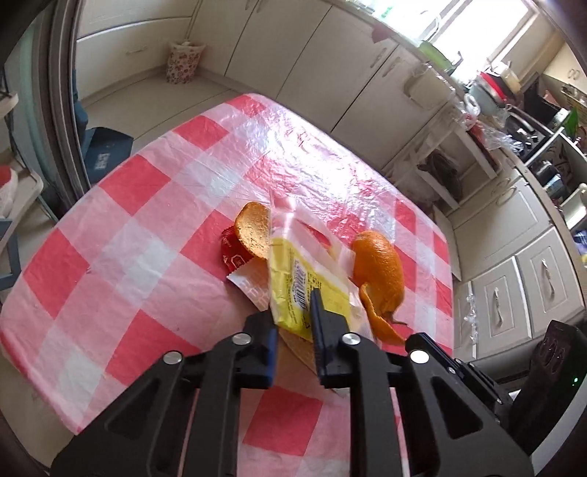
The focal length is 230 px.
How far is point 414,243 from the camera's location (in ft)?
1.094

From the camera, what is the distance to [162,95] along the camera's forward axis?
86.2 cm

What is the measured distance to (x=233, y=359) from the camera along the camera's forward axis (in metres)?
0.067

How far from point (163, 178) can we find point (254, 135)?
0.142 metres

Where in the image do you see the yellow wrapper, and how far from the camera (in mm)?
[311, 282], 130 mm

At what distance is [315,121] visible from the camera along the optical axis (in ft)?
3.739

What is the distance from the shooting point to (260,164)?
0.842 ft

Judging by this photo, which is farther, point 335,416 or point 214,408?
point 335,416

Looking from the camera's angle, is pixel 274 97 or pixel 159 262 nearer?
pixel 159 262

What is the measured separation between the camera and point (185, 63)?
866mm

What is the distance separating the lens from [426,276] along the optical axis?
0.308 m

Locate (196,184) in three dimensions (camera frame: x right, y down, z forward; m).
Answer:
(-0.094, -0.053, 0.203)

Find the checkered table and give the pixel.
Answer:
[128,227]

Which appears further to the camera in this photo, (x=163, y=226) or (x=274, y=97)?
(x=274, y=97)

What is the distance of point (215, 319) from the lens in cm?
15.4

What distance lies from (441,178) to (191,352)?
1.199 m

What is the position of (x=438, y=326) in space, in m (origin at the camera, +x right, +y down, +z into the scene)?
(0.217, 0.130, 0.265)

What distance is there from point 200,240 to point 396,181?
3.519 feet

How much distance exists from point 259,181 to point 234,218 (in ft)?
0.202
